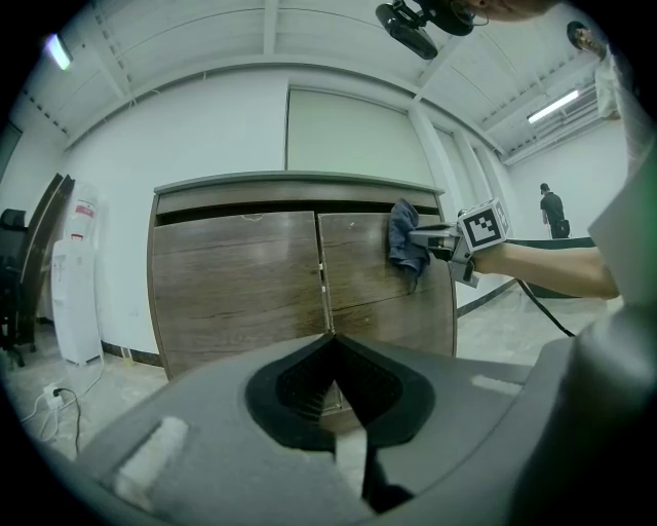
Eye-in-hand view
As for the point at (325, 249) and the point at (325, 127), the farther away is the point at (325, 127).
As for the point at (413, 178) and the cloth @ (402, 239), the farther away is the point at (413, 178).
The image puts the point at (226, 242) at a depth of 26.4 centimeters.
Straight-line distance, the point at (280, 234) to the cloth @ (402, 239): 26.2 centimeters.
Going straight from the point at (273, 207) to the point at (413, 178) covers 154.4 centimeters.
